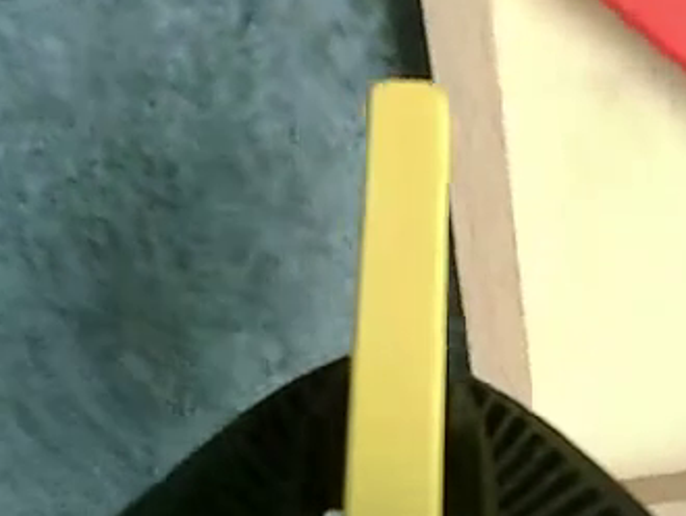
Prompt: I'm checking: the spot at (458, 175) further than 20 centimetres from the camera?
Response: No

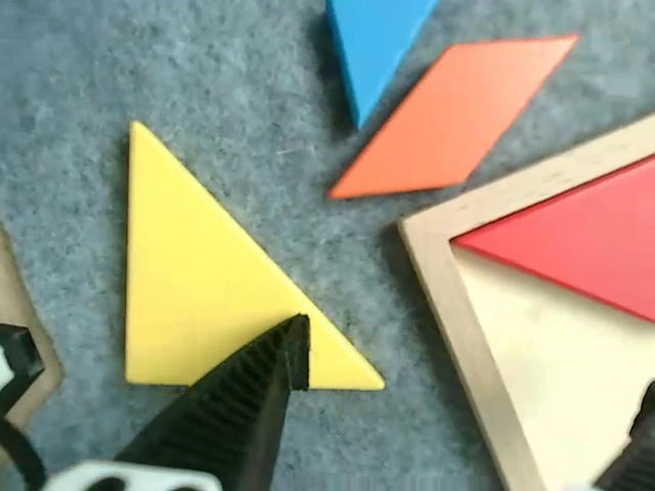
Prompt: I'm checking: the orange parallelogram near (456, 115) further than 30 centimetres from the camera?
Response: No

